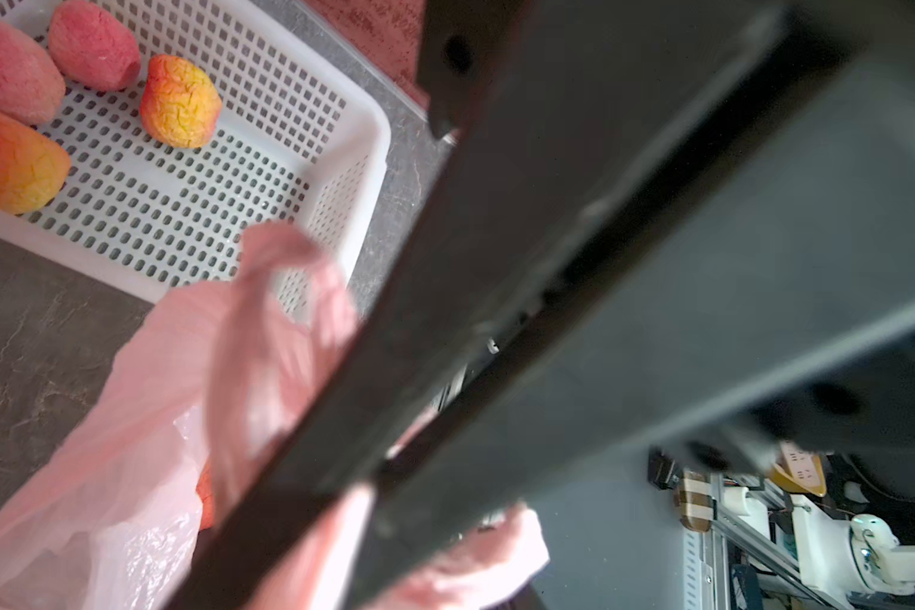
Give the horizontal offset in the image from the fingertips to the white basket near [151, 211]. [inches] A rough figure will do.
Close to 9 in to the left.
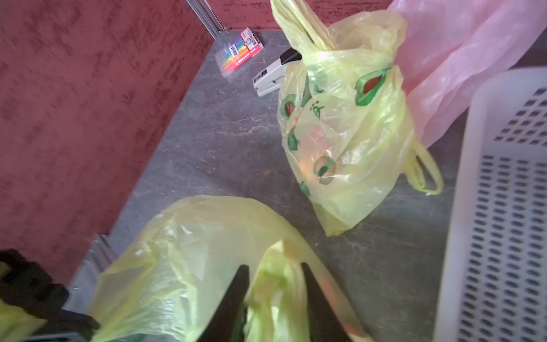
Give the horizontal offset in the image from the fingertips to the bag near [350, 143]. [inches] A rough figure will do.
Close to 3 in to the right.
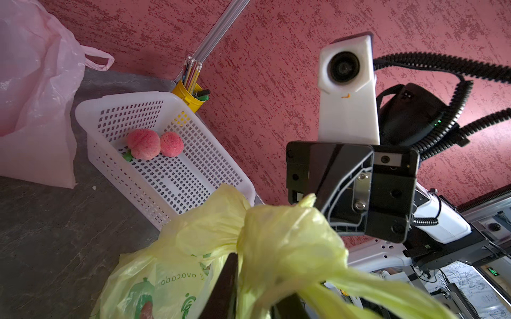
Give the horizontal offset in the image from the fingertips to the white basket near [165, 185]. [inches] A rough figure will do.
Close to 8 in to the left.
